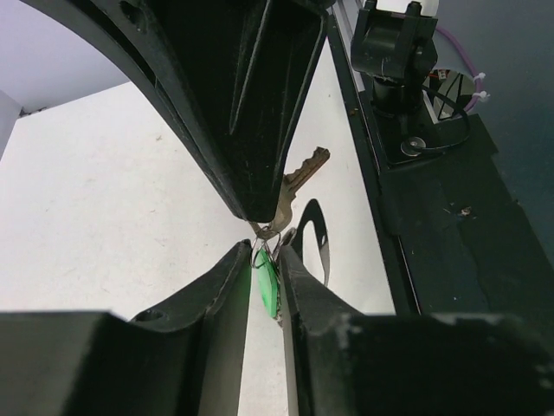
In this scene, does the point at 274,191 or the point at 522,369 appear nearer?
the point at 522,369

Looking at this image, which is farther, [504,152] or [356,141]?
[356,141]

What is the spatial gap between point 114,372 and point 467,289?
0.388 meters

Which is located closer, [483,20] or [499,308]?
[499,308]

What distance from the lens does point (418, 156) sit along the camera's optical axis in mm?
431

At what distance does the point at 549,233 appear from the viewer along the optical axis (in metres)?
0.353

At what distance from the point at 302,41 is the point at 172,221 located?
0.417 metres

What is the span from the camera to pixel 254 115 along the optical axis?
0.125 meters

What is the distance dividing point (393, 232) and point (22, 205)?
0.643m

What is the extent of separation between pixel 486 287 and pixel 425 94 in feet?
0.884

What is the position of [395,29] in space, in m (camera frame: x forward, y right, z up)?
(0.342, 0.122, 0.185)

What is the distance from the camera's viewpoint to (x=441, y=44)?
51.0 cm

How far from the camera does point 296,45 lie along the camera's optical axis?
0.414ft

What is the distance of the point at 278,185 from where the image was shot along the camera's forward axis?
13.6 centimetres

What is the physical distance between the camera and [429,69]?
0.381 meters

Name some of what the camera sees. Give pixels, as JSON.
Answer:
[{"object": "keyring", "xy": [270, 231]}, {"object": "green tag", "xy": [265, 282]}]

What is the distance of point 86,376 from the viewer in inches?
1.21

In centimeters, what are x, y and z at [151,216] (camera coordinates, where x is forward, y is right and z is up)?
(51.7, -18.8, -0.7)
